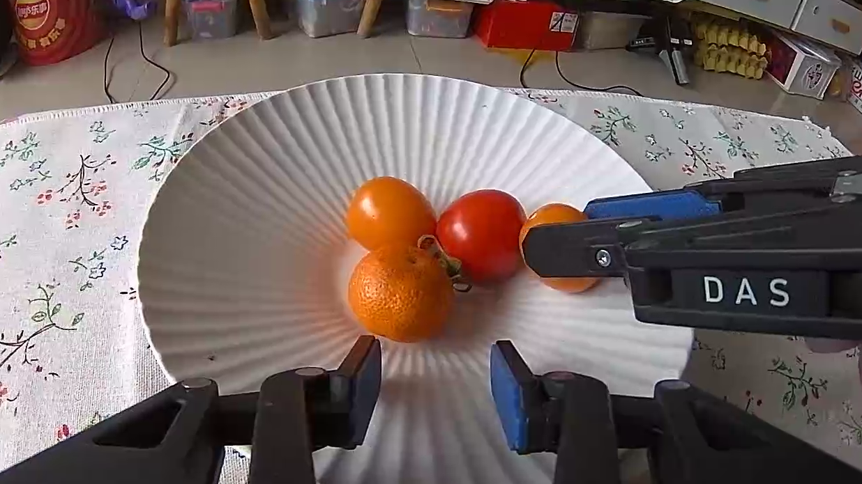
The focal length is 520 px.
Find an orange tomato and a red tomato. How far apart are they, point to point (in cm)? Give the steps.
Orange tomato: at (390, 212), depth ≈ 20.3 cm
Red tomato: at (482, 233), depth ≈ 19.8 cm
Difference across the image ≈ 3.7 cm
Depth difference = 20.3 - 19.8 = 0.5 cm
Distance = √(difference across the image² + depth difference²) = √(3.7² + 0.5²) = 3.7 cm
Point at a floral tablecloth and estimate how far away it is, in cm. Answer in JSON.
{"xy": [33, 258], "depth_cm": 19.6}
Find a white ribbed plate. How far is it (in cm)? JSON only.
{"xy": [256, 202], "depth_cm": 20.7}
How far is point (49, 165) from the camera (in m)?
0.240
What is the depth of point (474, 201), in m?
0.201
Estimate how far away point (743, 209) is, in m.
0.161
